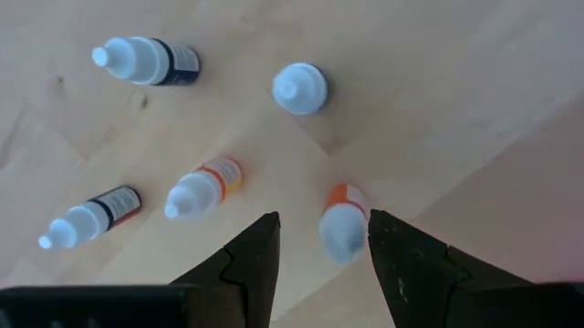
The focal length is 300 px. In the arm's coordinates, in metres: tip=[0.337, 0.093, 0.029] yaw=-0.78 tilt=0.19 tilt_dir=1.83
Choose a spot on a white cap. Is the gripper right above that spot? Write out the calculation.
White cap: at (299, 88)
Spot straight below the gripper: (322, 212)
Gap right in the image ≈ -0.008 m
Gap up in the image ≈ 0.046 m
Image right, in the arm's axes = (cos(yaw), sin(yaw)) = (cos(-0.78), sin(-0.78)) = (0.711, -0.703)
Image up, in the arm's axes = (-sin(yaw), cos(yaw)) = (0.703, 0.711)
Move = gap right · image right + gap up · image up = -0.008 · (0.711, -0.703) + 0.046 · (0.703, 0.711) = (0.027, 0.038) m
New position = tip + move = (0.337, 0.093) + (0.027, 0.038) = (0.364, 0.131) m
Distance to move = √(0.027² + 0.038²) = 0.047 m
Lined up (within 0.02 m)? 0.047 ≥ 0.02, so no
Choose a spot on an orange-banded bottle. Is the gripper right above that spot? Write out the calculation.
Orange-banded bottle: at (344, 221)
Spot straight below the gripper: (322, 212)
Gap right in the image ≈ 0.008 m
Gap up in the image ≈ -0.001 m
Image right, in the arm's axes = (cos(yaw), sin(yaw)) = (cos(-0.78), sin(-0.78)) = (0.711, -0.703)
Image up, in the arm's axes = (-sin(yaw), cos(yaw)) = (0.703, 0.711)
Move = gap right · image right + gap up · image up = 0.008 · (0.711, -0.703) + (-0.001) · (0.703, 0.711) = (0.005, -0.006) m
New position = tip + move = (0.337, 0.093) + (0.005, -0.006) = (0.342, 0.087) m
Distance to move = √(0.005² + (-0.006)²) = 0.008 m
Lined up (within 0.02 m)? 0.008 < 0.02, so yes
